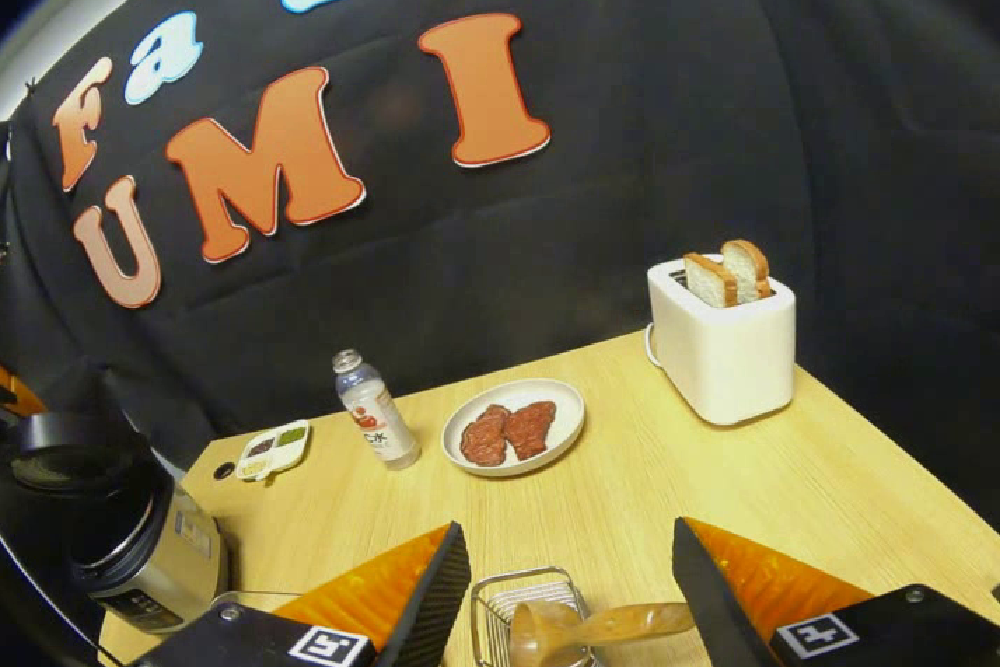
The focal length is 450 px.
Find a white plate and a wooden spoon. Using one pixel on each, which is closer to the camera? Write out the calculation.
White plate: at (538, 388), depth ≈ 65.8 cm
Wooden spoon: at (551, 634), depth ≈ 20.5 cm
Comparison: 20.5 < 65.8
Closer: wooden spoon
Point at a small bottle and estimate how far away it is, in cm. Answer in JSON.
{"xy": [364, 395], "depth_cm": 53.1}
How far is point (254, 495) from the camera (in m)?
0.57
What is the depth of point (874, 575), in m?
0.24
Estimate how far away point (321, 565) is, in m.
0.41
